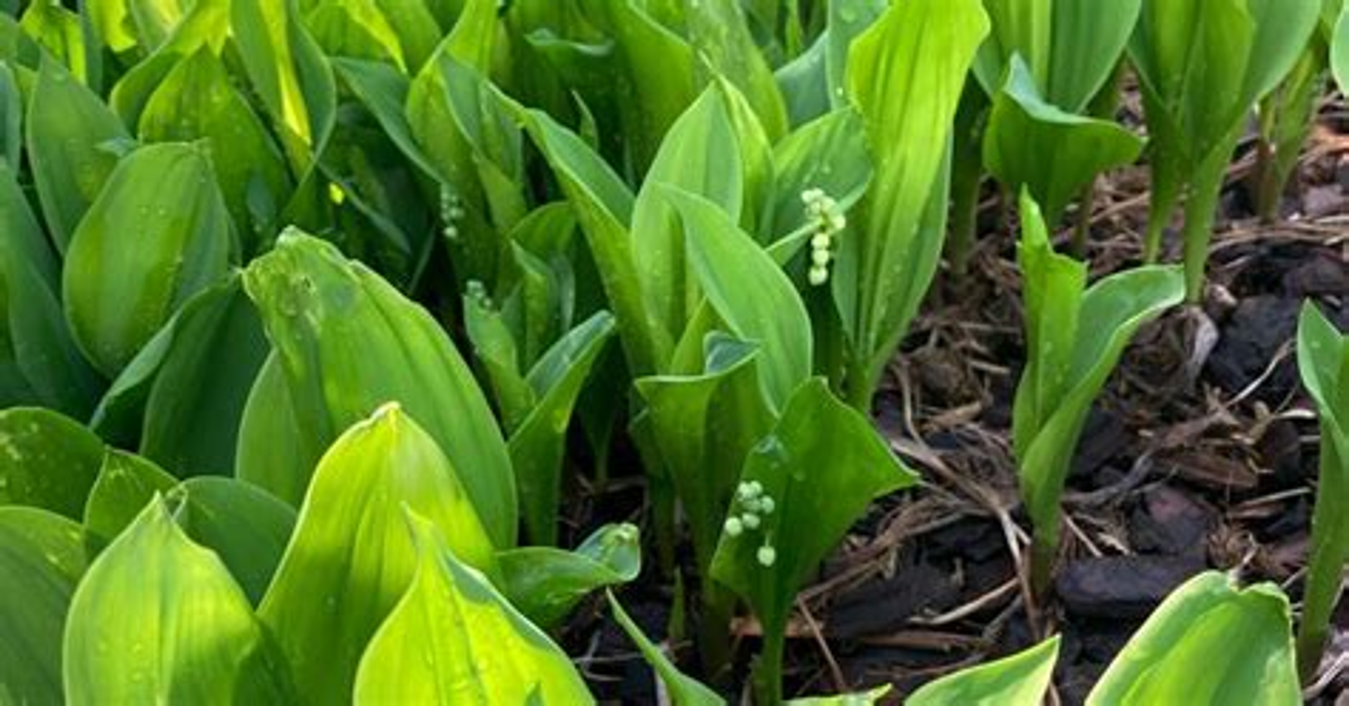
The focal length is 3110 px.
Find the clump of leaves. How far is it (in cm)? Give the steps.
Location: (1068, 365)
Opposite edges: (1034, 587), (1085, 266)
Size in the image = √((1085 - 1034)² + (587 - 266)²) = 325 px
Actual size ≈ 14.5 cm
Distance = focal length × actual size / size in the image = 3110 × 14.5 / 325 = 138.8 cm
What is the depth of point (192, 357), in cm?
131.8
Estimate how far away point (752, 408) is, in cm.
134.3
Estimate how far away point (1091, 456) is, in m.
1.539
